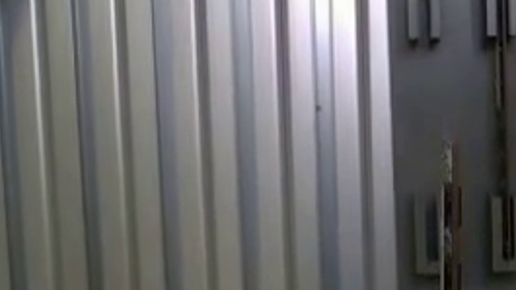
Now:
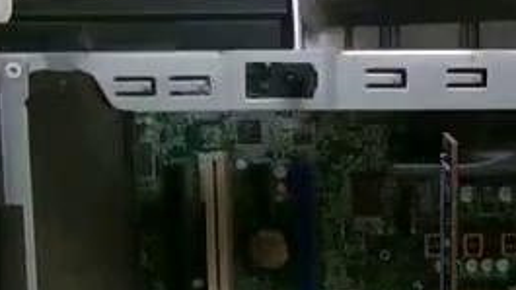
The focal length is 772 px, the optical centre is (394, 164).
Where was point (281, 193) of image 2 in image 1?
out of view
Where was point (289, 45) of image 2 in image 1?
out of view
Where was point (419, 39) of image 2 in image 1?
out of view
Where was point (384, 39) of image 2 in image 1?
out of view
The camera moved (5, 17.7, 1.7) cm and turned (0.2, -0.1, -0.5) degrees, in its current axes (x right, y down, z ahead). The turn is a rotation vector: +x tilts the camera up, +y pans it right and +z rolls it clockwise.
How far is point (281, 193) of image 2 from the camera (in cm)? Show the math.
In image 1: out of view, so can't triangulate
Depth by eye ~ 36.7 cm
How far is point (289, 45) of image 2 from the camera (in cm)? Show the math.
In image 1: out of view, so can't triangulate
Depth by eye ~ 25.5 cm
